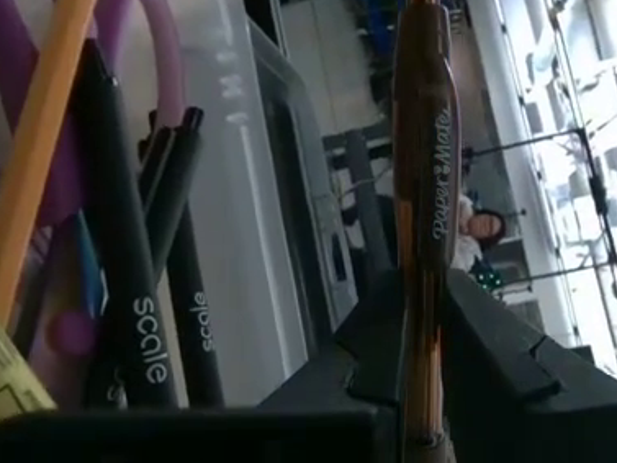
<question>Work out how far the spot at 580,143 is from the camera's viewpoint. (Unit: meters) Format: JSON</question>
<answer>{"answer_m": 3.81}</answer>
<question>Work out how far the spot at 359,203 is from the camera's viewpoint. (Unit: meters) Format: JSON</question>
<answer>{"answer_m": 2.67}</answer>
<question>Work out how far the spot at 591,41 is from the camera's viewpoint. (Unit: meters) Format: JSON</question>
<answer>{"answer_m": 3.88}</answer>
<question>Work out how far the spot at 341,25 is from the camera's viewpoint. (Unit: meters) Format: JSON</question>
<answer>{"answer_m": 4.24}</answer>
<question>Work out how far the spot at 527,249 is from the camera's viewpoint. (Unit: meters) Format: JSON</question>
<answer>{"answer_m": 3.96}</answer>
<question>Work out how far the spot at 429,203 is from the camera's viewpoint. (Unit: meters) Format: JSON</question>
<answer>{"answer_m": 0.10}</answer>
